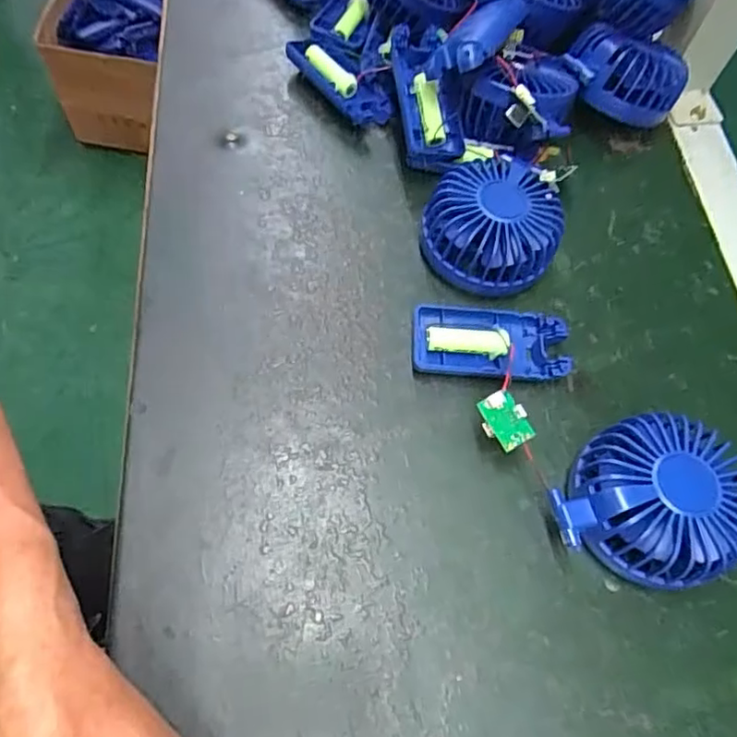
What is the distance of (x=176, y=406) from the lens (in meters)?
0.347

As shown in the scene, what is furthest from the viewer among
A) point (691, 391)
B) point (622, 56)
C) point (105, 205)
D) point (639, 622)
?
point (105, 205)

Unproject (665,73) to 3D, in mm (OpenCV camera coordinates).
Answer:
(208, -208, 436)

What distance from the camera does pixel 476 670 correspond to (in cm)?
30.0

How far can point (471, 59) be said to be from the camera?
389 millimetres

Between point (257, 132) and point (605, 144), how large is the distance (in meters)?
0.266

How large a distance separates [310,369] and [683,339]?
0.244 m

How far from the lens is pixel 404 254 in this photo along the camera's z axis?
1.357 ft

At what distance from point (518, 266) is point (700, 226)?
0.164 metres

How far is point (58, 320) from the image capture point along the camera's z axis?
3.856 ft

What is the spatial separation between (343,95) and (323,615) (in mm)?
366

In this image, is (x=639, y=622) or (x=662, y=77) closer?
(x=639, y=622)

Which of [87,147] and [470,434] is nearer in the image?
[470,434]

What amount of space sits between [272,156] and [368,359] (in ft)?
0.571

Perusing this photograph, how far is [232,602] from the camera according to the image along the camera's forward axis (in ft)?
0.996

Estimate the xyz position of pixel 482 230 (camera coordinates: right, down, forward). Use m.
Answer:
(0.069, -0.084, 0.372)

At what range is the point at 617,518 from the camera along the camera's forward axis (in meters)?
0.303

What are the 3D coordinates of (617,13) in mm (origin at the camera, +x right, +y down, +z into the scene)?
(175, -250, 436)

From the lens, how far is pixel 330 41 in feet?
1.569

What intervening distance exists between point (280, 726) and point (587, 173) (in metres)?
0.417

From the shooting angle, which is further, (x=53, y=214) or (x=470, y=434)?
(x=53, y=214)

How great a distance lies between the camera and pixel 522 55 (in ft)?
1.420

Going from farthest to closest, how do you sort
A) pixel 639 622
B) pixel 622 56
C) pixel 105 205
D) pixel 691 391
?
pixel 105 205 > pixel 622 56 > pixel 691 391 > pixel 639 622
